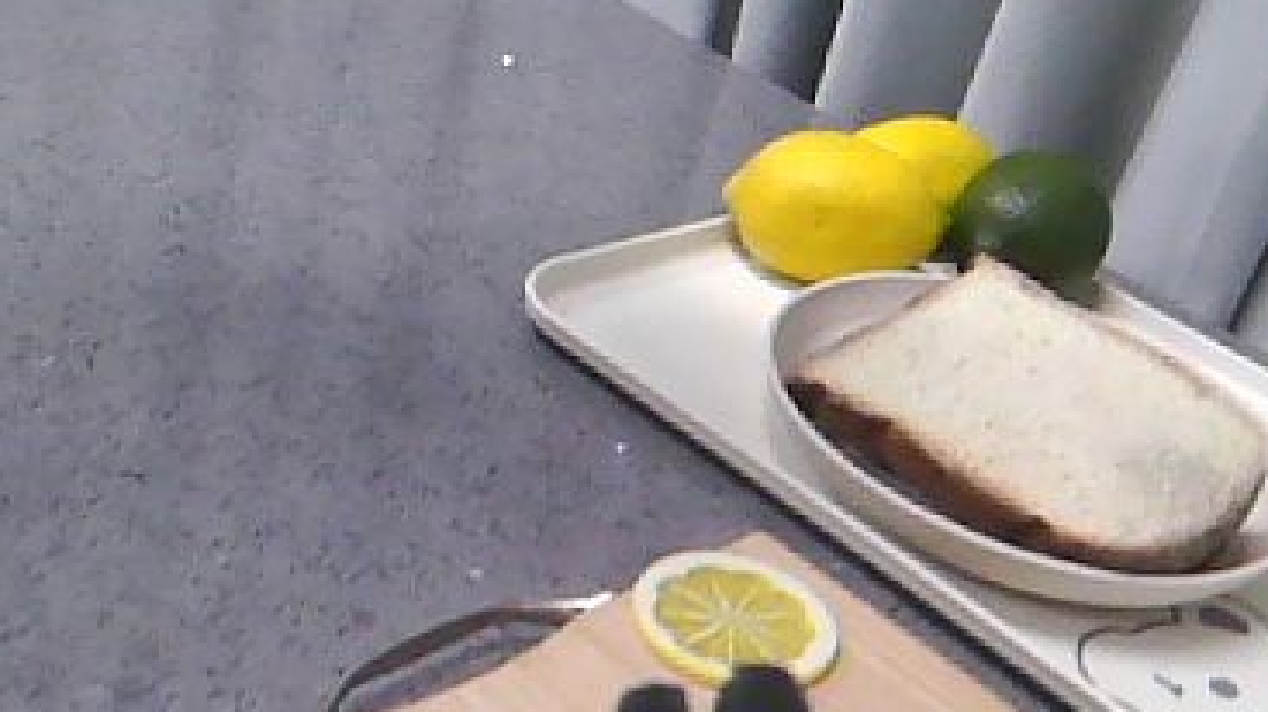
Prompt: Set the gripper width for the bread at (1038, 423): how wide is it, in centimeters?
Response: approx. 13.8 cm

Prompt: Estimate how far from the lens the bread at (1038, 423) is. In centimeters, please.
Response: approx. 56.0 cm

